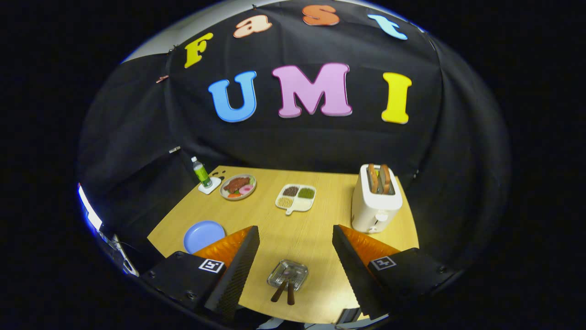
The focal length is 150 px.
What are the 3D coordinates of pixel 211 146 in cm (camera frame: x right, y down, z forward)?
(-60.9, -20.3, 94.6)

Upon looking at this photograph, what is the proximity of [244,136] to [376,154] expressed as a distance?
0.744 m

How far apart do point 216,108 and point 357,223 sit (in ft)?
3.153

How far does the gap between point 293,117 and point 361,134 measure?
34.5cm

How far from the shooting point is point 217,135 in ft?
2.841

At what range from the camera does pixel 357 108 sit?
57.8 centimetres

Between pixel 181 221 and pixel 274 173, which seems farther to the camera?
pixel 274 173

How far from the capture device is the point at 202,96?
0.697 m

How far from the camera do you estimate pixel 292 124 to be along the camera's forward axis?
71.1 centimetres

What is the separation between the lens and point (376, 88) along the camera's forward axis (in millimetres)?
491

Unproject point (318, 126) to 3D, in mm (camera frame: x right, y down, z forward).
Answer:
(107, -245, 682)

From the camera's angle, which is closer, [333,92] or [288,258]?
[288,258]

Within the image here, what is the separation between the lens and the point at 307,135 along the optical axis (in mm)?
727

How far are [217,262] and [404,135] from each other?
827mm

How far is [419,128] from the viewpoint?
21.03 inches

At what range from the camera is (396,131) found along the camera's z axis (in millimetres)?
586

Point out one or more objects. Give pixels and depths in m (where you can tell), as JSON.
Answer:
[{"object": "white divided dish", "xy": [295, 198], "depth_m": 0.613}, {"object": "white square coaster", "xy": [209, 186], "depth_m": 0.772}, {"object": "light wooden table", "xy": [298, 228], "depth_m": 0.479}, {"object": "round blue plate", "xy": [204, 234], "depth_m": 0.463}, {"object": "small square clear-glass plate", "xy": [287, 274]}, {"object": "white two-slot toaster", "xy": [375, 199], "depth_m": 0.337}]
